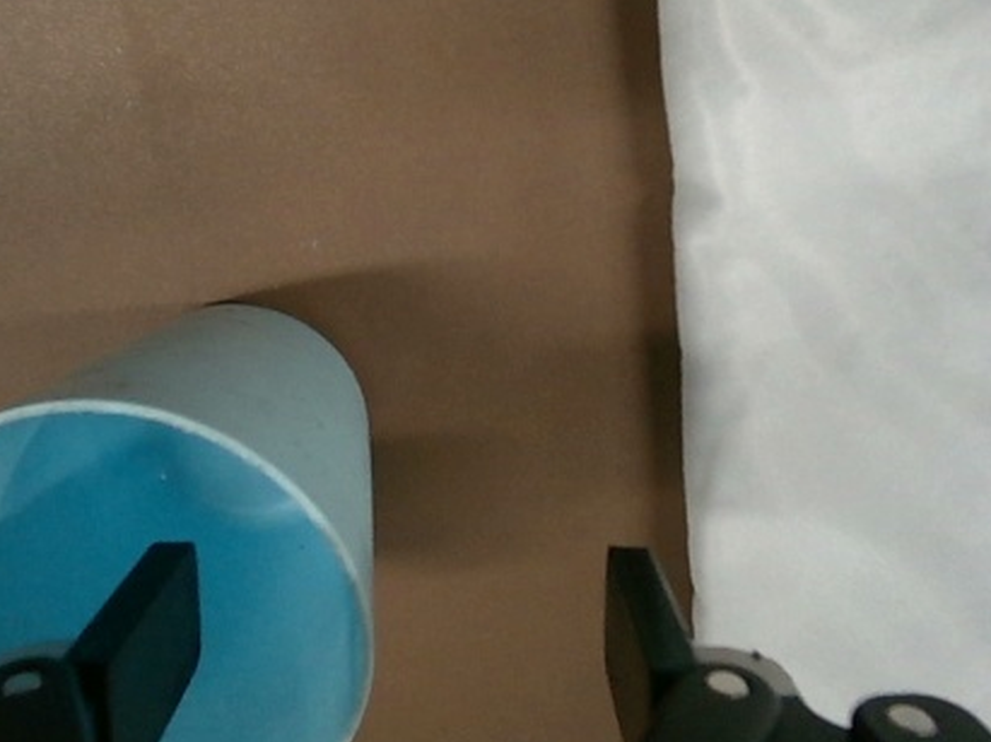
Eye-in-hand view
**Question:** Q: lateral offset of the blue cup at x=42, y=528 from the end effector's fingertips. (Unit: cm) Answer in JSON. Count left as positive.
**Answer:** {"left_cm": 7.0}

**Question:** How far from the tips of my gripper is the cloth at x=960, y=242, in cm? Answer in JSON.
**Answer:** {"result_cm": 13.8}

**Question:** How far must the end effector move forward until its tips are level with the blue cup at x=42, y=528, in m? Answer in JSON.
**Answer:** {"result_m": 0.017}

